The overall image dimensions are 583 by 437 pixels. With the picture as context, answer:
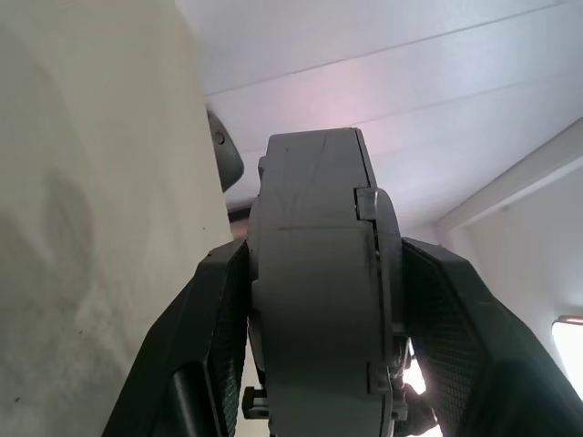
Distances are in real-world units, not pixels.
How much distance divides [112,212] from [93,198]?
0.022 metres

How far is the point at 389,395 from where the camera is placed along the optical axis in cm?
8.1

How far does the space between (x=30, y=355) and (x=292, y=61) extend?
33.26 inches

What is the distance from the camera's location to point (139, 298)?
0.866ft

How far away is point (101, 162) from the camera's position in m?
0.251

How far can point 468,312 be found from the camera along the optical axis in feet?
0.210

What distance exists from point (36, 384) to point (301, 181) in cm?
15.3

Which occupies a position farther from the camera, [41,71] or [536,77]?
[536,77]

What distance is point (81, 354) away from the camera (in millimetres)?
189

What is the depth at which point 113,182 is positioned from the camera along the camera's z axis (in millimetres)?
262

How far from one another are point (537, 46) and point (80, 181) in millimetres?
1046

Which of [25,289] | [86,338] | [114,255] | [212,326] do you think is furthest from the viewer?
[114,255]

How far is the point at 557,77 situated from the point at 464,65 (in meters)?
0.284

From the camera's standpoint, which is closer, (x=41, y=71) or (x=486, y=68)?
(x=41, y=71)

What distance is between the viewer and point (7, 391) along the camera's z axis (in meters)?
0.142

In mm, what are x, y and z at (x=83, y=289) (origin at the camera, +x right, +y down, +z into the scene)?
(-120, 37, 203)

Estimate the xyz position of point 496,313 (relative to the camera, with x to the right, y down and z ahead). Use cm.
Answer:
(3.6, 1.6, 6.4)

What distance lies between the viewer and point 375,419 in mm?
84

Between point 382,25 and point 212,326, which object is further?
point 382,25

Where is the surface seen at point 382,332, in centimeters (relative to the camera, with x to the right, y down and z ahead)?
(2.0, 2.4, 8.0)

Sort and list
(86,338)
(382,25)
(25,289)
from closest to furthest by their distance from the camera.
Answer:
(25,289)
(86,338)
(382,25)

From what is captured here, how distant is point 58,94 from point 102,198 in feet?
0.229

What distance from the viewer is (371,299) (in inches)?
3.16
